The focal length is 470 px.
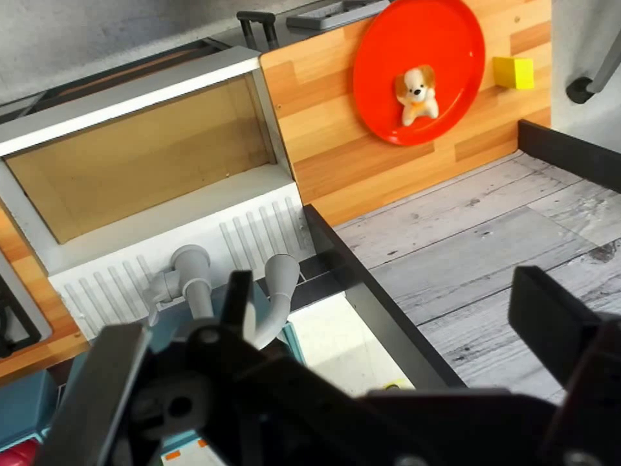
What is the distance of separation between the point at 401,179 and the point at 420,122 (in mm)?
87

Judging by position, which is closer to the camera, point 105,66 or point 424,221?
point 424,221

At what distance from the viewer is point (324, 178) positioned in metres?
0.629

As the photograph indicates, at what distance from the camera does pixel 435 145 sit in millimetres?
652

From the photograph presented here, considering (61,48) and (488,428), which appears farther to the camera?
(61,48)

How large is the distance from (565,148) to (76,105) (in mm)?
605

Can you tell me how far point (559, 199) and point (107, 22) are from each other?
0.896 metres

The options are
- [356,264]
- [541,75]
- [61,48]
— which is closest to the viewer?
[356,264]

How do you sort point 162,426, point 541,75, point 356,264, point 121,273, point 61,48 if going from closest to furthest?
point 162,426 → point 356,264 → point 121,273 → point 541,75 → point 61,48

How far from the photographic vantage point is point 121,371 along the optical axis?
97 millimetres

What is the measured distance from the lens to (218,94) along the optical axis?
0.625 m

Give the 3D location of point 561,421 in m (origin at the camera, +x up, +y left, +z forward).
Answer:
(-0.031, -0.041, 0.079)

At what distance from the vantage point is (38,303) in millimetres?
569

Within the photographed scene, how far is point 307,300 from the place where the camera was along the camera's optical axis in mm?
608

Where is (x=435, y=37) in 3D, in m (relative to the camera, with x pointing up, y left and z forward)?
(0.233, -0.150, 0.570)

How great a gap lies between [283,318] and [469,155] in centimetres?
37.1

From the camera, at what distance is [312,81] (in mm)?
568

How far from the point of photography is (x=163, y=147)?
2.081 feet

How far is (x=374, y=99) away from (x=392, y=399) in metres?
0.531

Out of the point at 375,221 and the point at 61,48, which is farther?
the point at 61,48

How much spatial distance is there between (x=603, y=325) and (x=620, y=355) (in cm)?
1.7

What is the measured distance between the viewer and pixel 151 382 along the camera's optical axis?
10.7cm

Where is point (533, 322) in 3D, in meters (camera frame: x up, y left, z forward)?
(-0.028, -0.069, 0.148)
